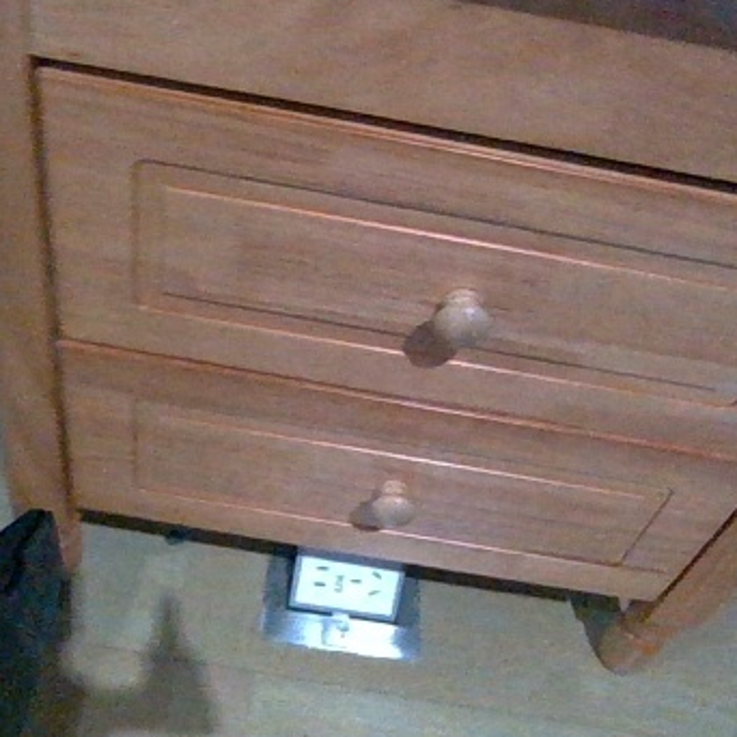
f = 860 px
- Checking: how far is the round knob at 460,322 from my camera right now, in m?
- around 0.362 m
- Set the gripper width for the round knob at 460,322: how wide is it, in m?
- around 0.024 m
